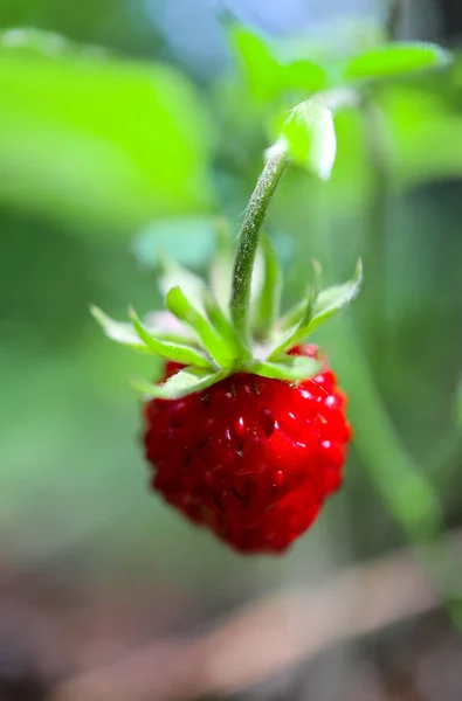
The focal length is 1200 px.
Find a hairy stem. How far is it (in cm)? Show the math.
Pixel: (254, 236)
Opposite edges: (235, 327), (275, 145)
Size in pixels = sqrt((275 - 235)^2 + (327 - 145)^2) = 186 px
Physical size ≈ 1.1 cm
Distance from the camera = focal length * physical size / size in pixels = 1200 * 1.1 / 186 = 7.1 cm
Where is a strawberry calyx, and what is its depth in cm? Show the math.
Pixel: (232, 309)
Opposite edges: (136, 386), (360, 262)
Size in pixels = sqrt((360 - 136)^2 + (386 - 262)^2) = 256 px
Physical size ≈ 1.7 cm
Distance from the camera = focal length * physical size / size in pixels = 1200 * 1.7 / 256 = 8.0 cm
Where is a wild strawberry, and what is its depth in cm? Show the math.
Pixel: (243, 394)
Opposite edges: (254, 552), (271, 152)
Size in pixels = sqrt((271 - 254)^2 + (552 - 152)^2) = 400 px
Physical size ≈ 2.6 cm
Distance from the camera = focal length * physical size / size in pixels = 1200 * 2.6 / 400 = 7.8 cm
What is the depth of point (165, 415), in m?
0.08
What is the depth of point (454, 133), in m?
0.12
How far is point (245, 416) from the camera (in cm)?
7.7
